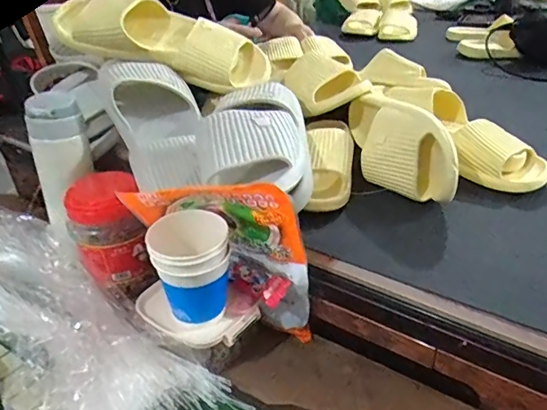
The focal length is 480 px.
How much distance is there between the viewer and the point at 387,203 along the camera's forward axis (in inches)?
22.96

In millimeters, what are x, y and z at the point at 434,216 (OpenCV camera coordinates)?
(192, 14, 554)

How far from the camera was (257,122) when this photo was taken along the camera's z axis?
0.547 metres

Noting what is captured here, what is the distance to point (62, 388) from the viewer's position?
0.455 metres

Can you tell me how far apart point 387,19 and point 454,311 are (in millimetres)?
1204

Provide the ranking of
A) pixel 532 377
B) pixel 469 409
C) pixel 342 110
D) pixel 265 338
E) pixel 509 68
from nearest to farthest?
pixel 532 377
pixel 469 409
pixel 265 338
pixel 342 110
pixel 509 68

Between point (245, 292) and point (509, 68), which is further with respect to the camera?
point (509, 68)

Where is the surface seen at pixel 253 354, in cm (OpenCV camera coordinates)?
(-2.1, 16.3, 53.0)

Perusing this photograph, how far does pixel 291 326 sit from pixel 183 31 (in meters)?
0.455

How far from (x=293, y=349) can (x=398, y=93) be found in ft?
1.315

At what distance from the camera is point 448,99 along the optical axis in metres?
0.660

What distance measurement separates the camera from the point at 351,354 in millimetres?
529

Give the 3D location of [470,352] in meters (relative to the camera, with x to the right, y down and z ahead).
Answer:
(0.185, 0.139, 0.431)

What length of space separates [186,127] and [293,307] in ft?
0.988

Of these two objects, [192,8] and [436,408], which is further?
[192,8]

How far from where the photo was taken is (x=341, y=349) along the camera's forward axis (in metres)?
0.537

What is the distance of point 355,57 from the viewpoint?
1.343 meters

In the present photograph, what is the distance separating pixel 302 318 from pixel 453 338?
175 mm

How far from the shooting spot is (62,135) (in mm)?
618

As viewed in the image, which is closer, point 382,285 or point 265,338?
point 382,285

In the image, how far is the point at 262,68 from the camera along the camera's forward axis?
736 mm

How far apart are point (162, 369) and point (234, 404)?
7.7 centimetres

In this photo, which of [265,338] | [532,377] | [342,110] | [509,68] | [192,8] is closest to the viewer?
[532,377]
